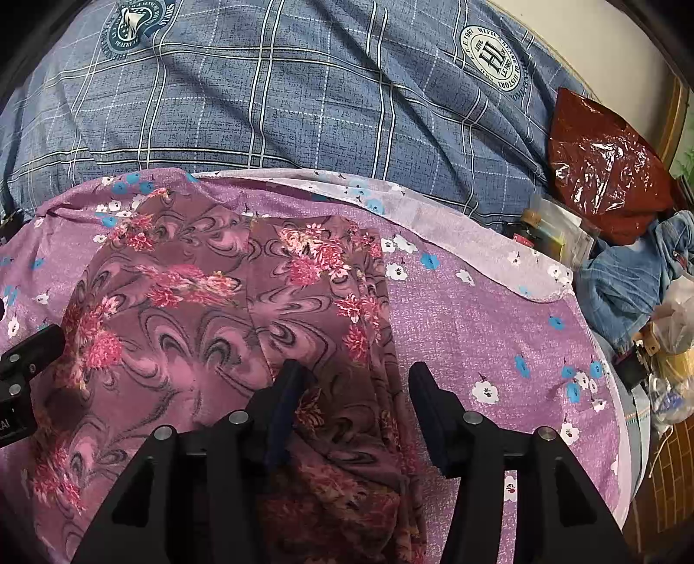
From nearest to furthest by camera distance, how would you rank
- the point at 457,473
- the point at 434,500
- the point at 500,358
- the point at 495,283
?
1. the point at 457,473
2. the point at 434,500
3. the point at 500,358
4. the point at 495,283

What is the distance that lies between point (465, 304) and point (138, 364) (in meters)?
0.231

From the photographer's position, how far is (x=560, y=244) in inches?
12.34

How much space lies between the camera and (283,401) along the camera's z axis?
0.086m

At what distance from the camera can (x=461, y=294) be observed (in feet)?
0.723

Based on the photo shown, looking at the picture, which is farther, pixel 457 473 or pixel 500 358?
pixel 500 358

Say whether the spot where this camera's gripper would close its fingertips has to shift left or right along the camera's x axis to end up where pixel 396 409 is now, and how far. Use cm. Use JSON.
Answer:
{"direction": "right", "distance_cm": 2.4}

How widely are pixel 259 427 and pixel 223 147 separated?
30.1 centimetres

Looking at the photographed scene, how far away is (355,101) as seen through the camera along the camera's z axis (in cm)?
24.8

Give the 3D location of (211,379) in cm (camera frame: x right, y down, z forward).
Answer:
(-5.9, 3.4, 9.6)

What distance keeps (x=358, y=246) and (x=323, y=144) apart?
0.147 meters

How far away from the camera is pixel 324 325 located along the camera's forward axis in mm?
142

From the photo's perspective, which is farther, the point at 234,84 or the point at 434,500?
the point at 234,84

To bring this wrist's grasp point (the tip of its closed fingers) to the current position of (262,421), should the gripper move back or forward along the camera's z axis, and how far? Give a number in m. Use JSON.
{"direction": "back", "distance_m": 0.054}

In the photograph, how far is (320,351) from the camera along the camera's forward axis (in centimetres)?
12.7

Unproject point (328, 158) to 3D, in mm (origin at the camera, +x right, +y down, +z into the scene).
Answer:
(-27, -162, 280)

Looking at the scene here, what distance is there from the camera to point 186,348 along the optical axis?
0.101 meters

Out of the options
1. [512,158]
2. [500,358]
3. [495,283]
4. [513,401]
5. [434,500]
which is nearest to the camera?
[434,500]

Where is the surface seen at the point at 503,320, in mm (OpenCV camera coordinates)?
(140, 21, 219)

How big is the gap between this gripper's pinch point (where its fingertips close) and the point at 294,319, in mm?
42

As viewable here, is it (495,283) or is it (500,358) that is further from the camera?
(495,283)

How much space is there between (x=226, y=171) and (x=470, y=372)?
1.042 feet

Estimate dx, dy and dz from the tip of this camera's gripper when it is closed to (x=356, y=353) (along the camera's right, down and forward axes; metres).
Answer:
(0.001, -0.007, 0.008)

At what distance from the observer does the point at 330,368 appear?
12.2 centimetres

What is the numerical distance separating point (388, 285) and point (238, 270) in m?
0.118

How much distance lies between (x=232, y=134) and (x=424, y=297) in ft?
0.893

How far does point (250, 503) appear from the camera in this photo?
4.6 centimetres
